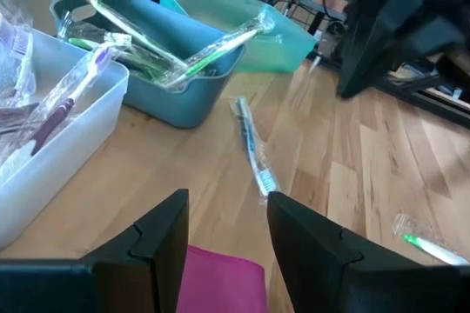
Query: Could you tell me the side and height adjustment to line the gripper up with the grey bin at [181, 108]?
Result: Left: 35 mm, up: 3 mm
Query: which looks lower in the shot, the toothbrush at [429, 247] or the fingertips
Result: The toothbrush at [429, 247]
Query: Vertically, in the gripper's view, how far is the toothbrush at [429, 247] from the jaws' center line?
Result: Down: 137 mm
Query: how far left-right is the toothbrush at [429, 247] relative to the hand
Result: Right: 233 mm
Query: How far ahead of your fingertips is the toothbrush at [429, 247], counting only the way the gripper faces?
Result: 154 mm
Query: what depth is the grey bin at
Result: 305 mm
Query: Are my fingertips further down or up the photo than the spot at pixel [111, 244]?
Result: Up
